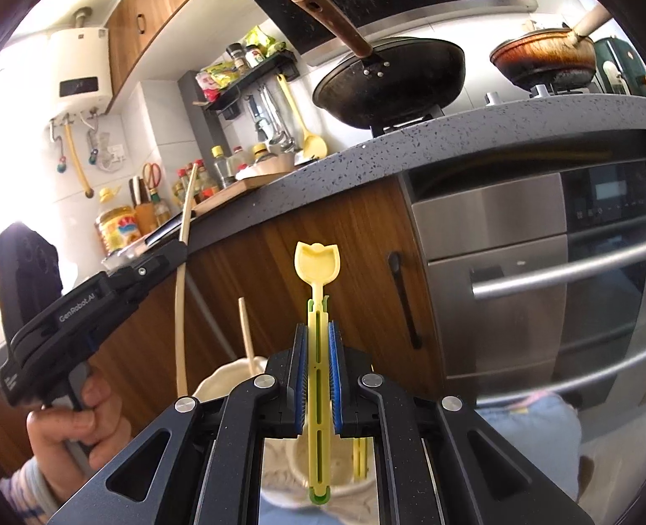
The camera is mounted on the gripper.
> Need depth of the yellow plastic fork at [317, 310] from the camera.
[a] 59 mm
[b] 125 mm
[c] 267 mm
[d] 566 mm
b
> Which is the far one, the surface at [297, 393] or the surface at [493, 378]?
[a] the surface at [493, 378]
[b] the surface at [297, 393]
a
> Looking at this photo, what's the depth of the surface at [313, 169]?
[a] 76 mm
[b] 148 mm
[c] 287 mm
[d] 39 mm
c
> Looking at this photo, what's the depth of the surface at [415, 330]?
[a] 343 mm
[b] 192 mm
a
